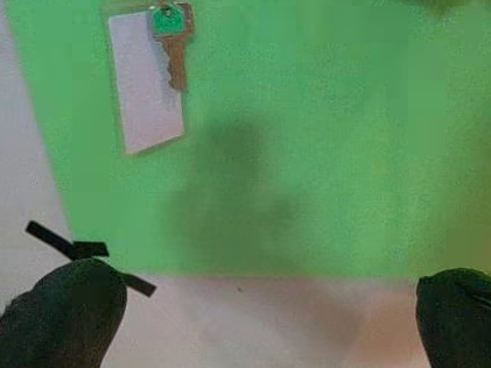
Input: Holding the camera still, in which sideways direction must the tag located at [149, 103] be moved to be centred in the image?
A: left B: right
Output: B
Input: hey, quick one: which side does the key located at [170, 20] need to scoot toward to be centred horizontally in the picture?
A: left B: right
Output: B
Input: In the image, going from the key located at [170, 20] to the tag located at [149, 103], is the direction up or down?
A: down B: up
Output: A
